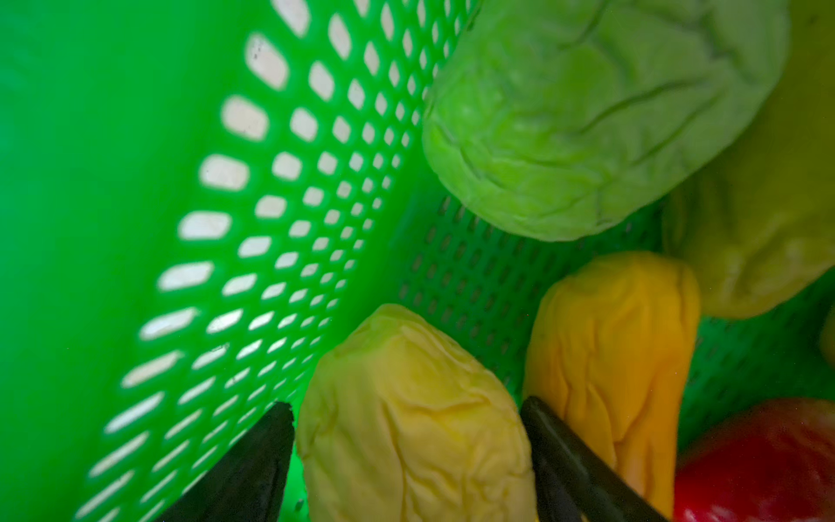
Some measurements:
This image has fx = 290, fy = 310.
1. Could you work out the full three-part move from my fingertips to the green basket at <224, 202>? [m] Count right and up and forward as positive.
[-0.025, +0.074, -0.021]
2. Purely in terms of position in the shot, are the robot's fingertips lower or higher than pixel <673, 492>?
higher
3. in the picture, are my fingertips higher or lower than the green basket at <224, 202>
lower
